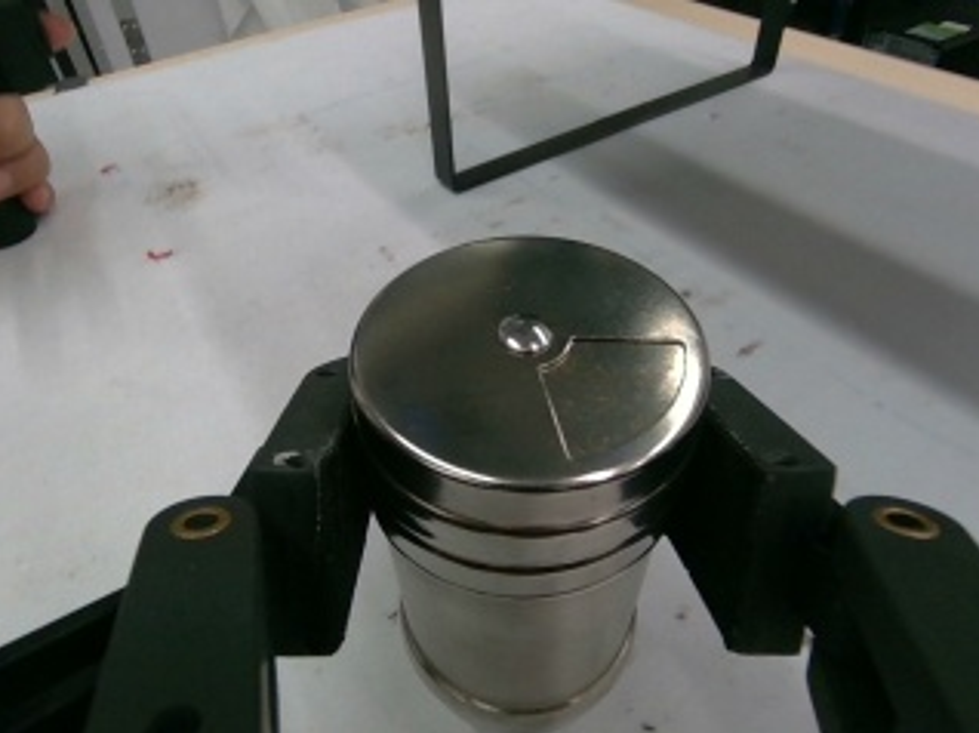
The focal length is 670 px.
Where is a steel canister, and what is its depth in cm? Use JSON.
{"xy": [527, 355], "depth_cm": 7.7}
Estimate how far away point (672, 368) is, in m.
0.076
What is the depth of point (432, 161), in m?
0.320
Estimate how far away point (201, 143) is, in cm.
35.3
